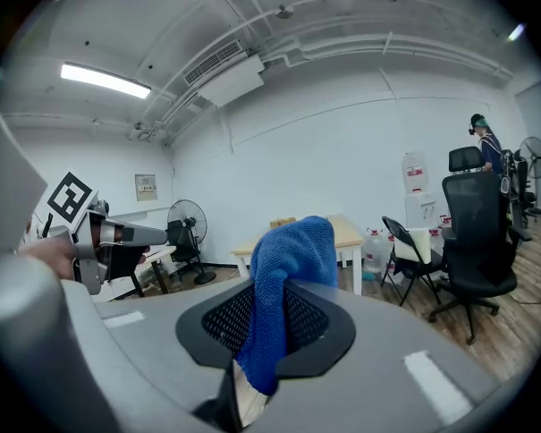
Question: Please tell me the depth of the cloth at column 291, row 251 as seen from the camera.
Options: 0.24 meters | 0.10 meters | 0.07 meters | 0.16 meters
Answer: 0.10 meters

Question: I need to know: is the spot at column 240, row 166 over 3 meters from the camera?
Options: No | Yes
Answer: No

Question: What is the distance between the camera and the spot at column 170, row 239?
Options: 3.14 meters | 1.59 meters | 2.24 meters
Answer: 2.24 meters

